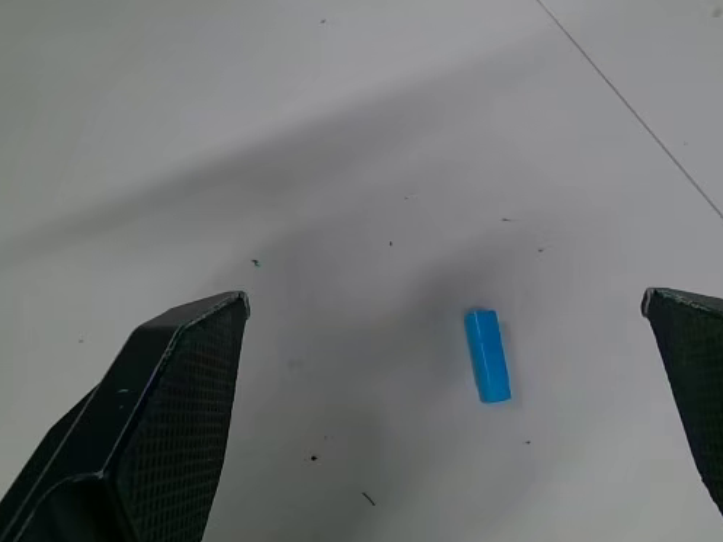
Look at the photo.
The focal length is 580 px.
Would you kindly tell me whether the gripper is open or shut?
It is open

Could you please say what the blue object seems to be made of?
Possibly plastic

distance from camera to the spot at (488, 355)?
18.9 cm

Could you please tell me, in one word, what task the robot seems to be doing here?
Grasping

